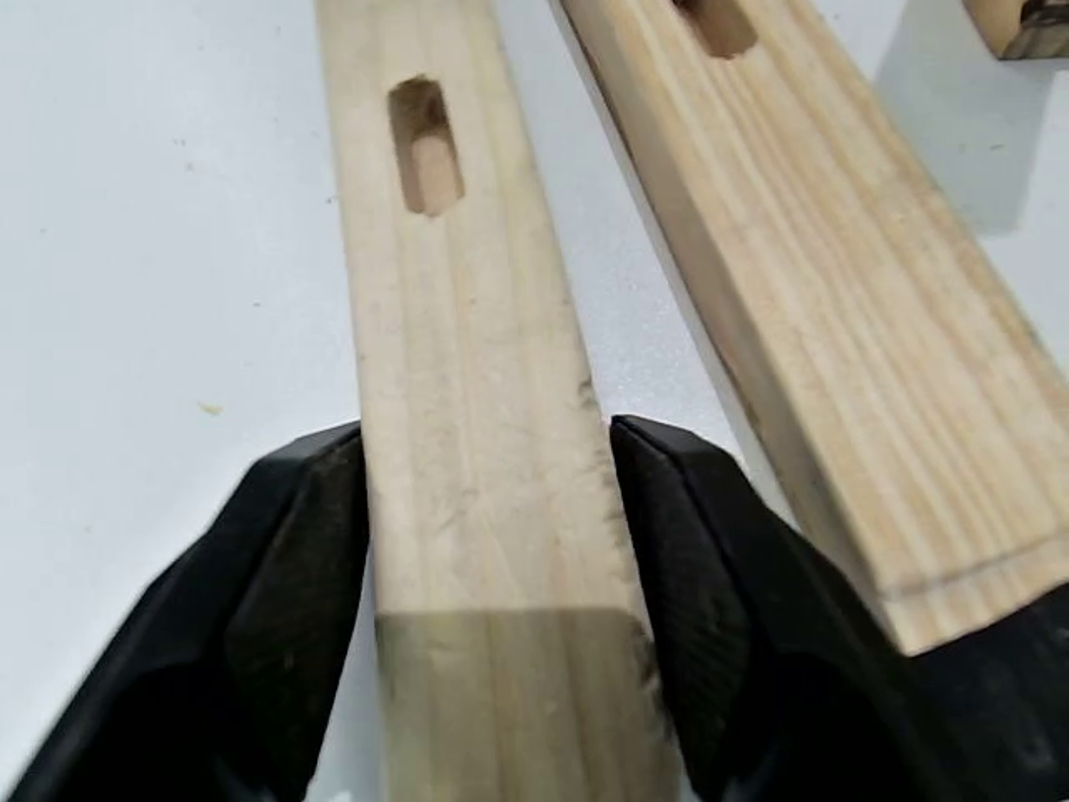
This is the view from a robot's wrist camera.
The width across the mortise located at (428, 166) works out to 1.2 centimeters.
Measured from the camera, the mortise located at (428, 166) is 10.4 centimeters away.
